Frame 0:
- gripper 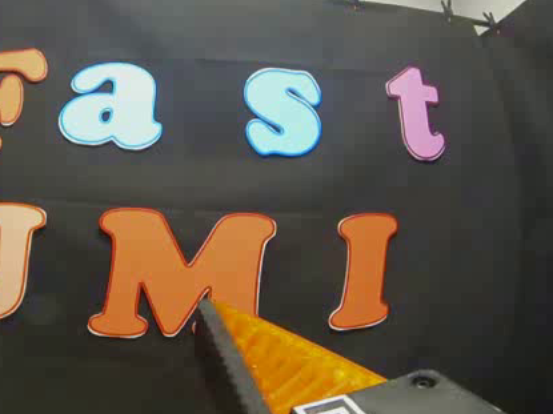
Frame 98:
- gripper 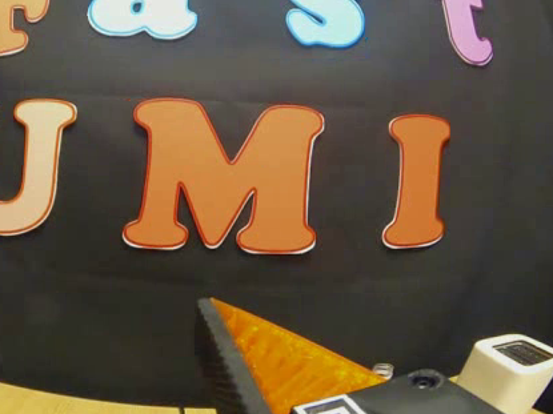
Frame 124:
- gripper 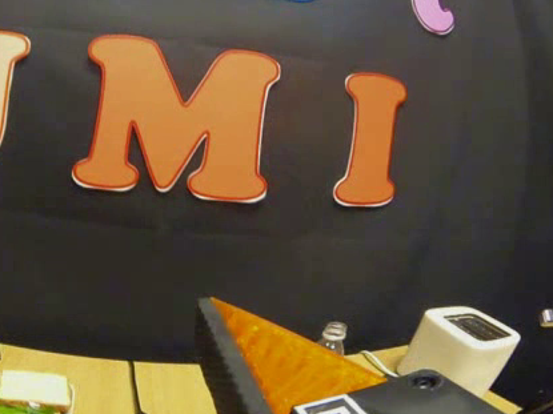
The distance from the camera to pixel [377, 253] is 84.4 cm.
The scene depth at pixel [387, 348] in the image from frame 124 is 89.8 cm.
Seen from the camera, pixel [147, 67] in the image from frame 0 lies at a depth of 77.9 cm.
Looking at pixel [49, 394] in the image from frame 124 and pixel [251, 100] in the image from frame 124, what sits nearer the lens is pixel [49, 394] in the image from frame 124.
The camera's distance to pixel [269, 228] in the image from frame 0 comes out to 79.1 cm.
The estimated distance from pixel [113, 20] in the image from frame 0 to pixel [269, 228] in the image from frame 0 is 59.4 cm.
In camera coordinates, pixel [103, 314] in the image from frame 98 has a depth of 67.0 cm.
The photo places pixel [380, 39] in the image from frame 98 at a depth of 75.0 cm.
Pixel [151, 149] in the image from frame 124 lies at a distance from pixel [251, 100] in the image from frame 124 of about 18.5 cm.
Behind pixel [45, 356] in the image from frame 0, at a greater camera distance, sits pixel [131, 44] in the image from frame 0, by 10.6 cm.
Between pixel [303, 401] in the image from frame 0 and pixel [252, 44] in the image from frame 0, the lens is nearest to pixel [303, 401] in the image from frame 0.
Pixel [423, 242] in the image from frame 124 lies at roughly 86.0 cm from the camera.
